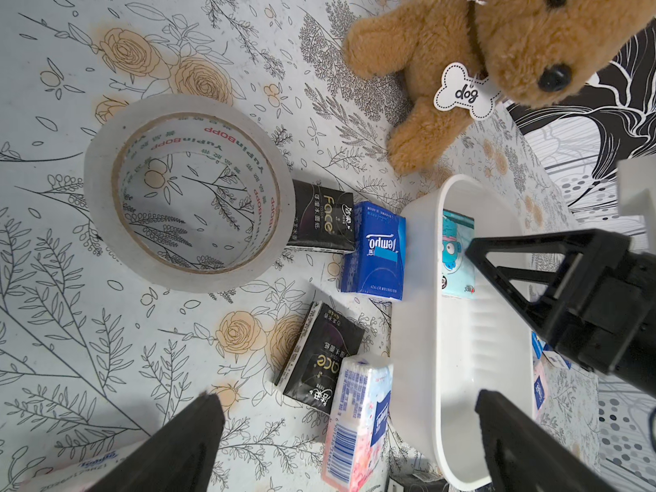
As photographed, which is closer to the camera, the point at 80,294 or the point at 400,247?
the point at 80,294

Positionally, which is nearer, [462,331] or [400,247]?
[400,247]

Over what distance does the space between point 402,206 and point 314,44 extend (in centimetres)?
17.0

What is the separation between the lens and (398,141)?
281mm

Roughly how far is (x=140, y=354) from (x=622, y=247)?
29.8 cm

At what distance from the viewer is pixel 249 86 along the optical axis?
0.22 metres

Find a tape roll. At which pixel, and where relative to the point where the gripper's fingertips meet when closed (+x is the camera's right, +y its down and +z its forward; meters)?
[188, 191], offset (-0.097, -0.084, 0.093)

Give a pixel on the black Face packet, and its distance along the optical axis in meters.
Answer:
(319, 222), 0.208 meters

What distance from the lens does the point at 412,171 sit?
0.958 feet

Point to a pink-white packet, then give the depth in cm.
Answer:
(360, 421), 18.1 cm

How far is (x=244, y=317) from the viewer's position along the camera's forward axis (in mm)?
196

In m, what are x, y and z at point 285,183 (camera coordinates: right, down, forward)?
(-0.026, -0.036, 0.175)

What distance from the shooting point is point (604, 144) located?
48.8 centimetres

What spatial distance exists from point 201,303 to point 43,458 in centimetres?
9.2

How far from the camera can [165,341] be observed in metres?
0.17

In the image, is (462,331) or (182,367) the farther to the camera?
(462,331)

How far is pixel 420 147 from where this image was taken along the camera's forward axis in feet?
0.90

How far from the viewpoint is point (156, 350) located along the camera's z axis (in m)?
0.17

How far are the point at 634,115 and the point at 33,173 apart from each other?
29.14 inches

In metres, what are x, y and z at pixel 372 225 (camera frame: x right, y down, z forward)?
(0.038, -0.016, 0.231)
